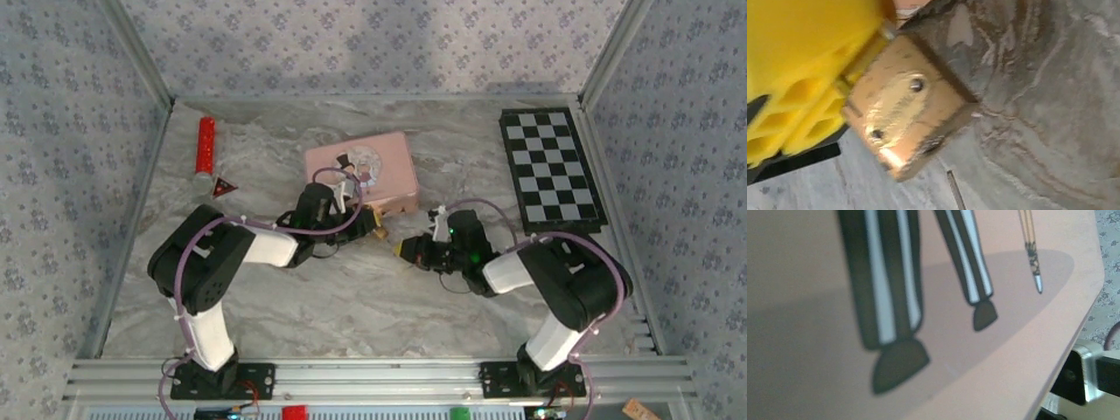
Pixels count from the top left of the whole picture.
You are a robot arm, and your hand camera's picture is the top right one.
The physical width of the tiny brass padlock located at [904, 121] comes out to 2.9 centimeters.
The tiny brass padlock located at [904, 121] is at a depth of 10.6 centimeters.
